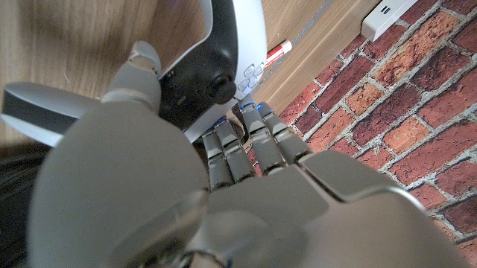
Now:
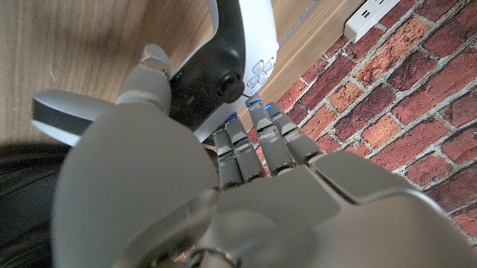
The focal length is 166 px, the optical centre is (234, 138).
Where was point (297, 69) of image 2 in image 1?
[310, 71]
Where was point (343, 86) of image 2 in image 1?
[361, 88]
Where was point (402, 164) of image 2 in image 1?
[432, 172]
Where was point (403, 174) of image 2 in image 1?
[433, 182]
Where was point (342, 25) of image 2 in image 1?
[359, 23]
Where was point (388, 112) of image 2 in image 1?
[413, 114]
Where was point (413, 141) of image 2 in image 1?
[444, 145]
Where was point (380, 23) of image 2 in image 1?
[402, 19]
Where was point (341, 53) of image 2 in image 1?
[358, 53]
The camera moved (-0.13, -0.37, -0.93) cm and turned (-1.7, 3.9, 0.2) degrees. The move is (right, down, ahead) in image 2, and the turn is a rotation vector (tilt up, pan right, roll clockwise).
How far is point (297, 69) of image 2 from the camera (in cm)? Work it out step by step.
Match in image 1: (310, 71)
Lens distortion: small, but non-square pixels can throw off triangulation
Depth ≈ 50.5 cm
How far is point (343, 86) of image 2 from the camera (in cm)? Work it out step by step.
Match in image 1: (361, 88)
Lens distortion: small
Corrected for the turn = (361, 88) rotated by (1.7, -3.9, -0.2) degrees = (345, 85)
Shift in x = 345 - 343 = 2 px, too small to triangulate
Depth ≈ 52.4 cm
